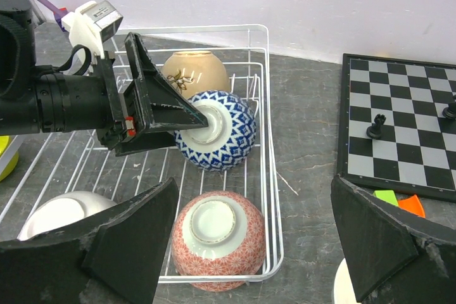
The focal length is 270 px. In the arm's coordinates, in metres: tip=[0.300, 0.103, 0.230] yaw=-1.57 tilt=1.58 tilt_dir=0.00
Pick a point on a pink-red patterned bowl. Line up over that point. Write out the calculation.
Pink-red patterned bowl: at (219, 226)
Where the gripper would land: (259, 286)
Offset right in the image ≈ -0.040 m
Offset up in the image ≈ 0.038 m
Image right, in the arm's axes = (cos(yaw), sin(yaw)) = (cos(-1.57), sin(-1.57)) = (0.001, -1.000)
Image up, in the arm's axes = (-sin(yaw), cos(yaw)) = (1.000, 0.001)
Move = offset right × image right + offset up × image up = -0.040 × (0.001, -1.000) + 0.038 × (1.000, 0.001) = (0.038, 0.040) m
Goal = tip + move = (0.300, 0.103) + (0.038, 0.040) = (0.338, 0.143) m
Length of the move = √(0.038² + 0.040²) = 0.055 m
Already lined up (within 0.02 m)? 0.055 ≥ 0.02, so no
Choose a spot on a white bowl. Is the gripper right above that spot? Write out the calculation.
White bowl: at (75, 205)
Where the gripper would land: (259, 286)
Offset right in the image ≈ -0.200 m
Offset up in the image ≈ 0.063 m
Image right, in the arm's axes = (cos(yaw), sin(yaw)) = (cos(-1.57), sin(-1.57)) = (0.001, -1.000)
Image up, in the arm's axes = (-sin(yaw), cos(yaw)) = (1.000, 0.001)
Move = offset right × image right + offset up × image up = -0.200 × (0.001, -1.000) + 0.063 × (1.000, 0.001) = (0.063, 0.200) m
Goal = tip + move = (0.300, 0.103) + (0.063, 0.200) = (0.363, 0.303) m
Length of the move = √(0.063² + 0.200²) = 0.210 m
Lined up (within 0.02 m)? 0.210 ≥ 0.02, so no
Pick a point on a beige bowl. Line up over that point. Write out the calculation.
Beige bowl: at (193, 69)
Where the gripper would land: (259, 286)
Offset right in the image ≈ -0.092 m
Offset up in the image ≈ 0.263 m
Image right, in the arm's axes = (cos(yaw), sin(yaw)) = (cos(-1.57), sin(-1.57)) = (0.001, -1.000)
Image up, in the arm's axes = (-sin(yaw), cos(yaw)) = (1.000, 0.001)
Move = offset right × image right + offset up × image up = -0.092 × (0.001, -1.000) + 0.263 × (1.000, 0.001) = (0.263, 0.092) m
Goal = tip + move = (0.300, 0.103) + (0.263, 0.092) = (0.563, 0.195) m
Length of the move = √(0.263² + 0.092²) = 0.279 m
Already lined up (within 0.02 m)? 0.279 ≥ 0.02, so no
